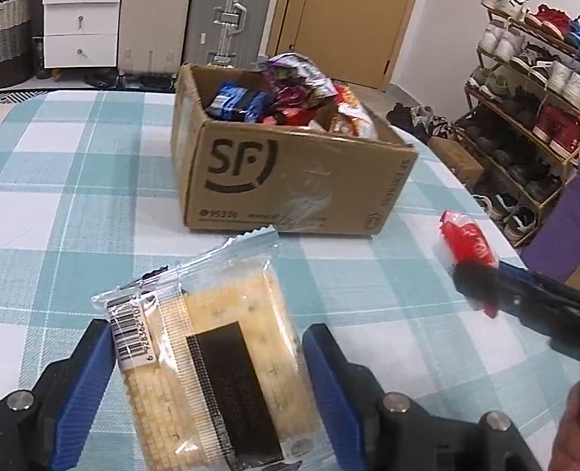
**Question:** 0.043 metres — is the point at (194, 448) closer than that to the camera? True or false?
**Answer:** false

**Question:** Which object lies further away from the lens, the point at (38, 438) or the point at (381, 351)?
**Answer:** the point at (381, 351)

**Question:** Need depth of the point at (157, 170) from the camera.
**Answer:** 0.373 metres

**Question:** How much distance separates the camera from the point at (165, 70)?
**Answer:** 1.557 metres

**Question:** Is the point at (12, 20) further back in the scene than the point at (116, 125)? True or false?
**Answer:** true

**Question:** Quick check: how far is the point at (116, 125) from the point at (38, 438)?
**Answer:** 0.442 metres

